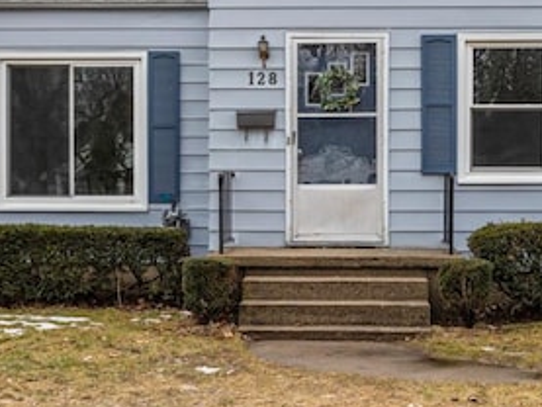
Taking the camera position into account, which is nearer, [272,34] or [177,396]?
[177,396]

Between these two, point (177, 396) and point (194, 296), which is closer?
point (177, 396)

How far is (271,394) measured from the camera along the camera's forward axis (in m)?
5.47

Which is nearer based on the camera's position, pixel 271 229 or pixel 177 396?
pixel 177 396

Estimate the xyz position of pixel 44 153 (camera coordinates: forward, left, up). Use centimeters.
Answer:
(954, 238, 54)

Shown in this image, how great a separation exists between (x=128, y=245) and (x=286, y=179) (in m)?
1.64

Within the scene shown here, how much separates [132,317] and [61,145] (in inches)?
90.9

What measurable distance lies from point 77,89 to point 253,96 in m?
2.04

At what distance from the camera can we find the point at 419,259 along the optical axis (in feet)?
25.4

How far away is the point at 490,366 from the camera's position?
6.14 m

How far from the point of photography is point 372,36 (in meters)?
8.55

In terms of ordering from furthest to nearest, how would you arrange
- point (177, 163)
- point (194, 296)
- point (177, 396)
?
1. point (177, 163)
2. point (194, 296)
3. point (177, 396)

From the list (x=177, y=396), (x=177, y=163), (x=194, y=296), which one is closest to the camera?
(x=177, y=396)

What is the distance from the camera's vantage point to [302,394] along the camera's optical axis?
18.0 feet

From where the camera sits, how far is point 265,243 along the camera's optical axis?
8.75m

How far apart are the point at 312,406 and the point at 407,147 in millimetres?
3920

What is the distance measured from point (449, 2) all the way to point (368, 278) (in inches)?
112

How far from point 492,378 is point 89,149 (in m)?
5.30

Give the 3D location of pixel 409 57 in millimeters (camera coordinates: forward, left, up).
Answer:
(8539, -1355, 1420)

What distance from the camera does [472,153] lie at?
28.1 ft

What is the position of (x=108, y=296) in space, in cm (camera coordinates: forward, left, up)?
(887, 157, -89)

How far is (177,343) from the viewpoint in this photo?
7053mm

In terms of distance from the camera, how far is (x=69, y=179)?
9.56m
